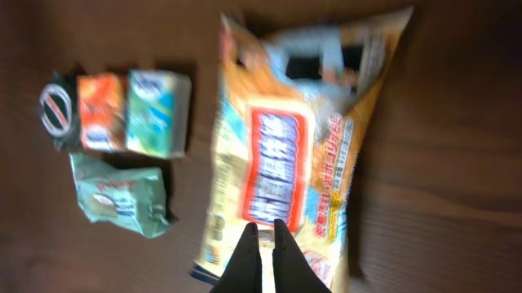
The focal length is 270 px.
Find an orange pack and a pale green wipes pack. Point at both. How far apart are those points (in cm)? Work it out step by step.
Orange pack: at (100, 88), depth ≈ 25.8 cm
Pale green wipes pack: at (122, 196), depth ≈ 24.3 cm
Difference across the image ≈ 10.8 cm
Depth difference = 25.8 − 24.3 = 1.5 cm
Straight-line distance = √(difference across the image² + depth difference²) = √(10.8² + 1.5²) = 10.9 cm
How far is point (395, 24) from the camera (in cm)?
18.5
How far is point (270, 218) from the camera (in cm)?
18.9
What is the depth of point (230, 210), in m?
0.199
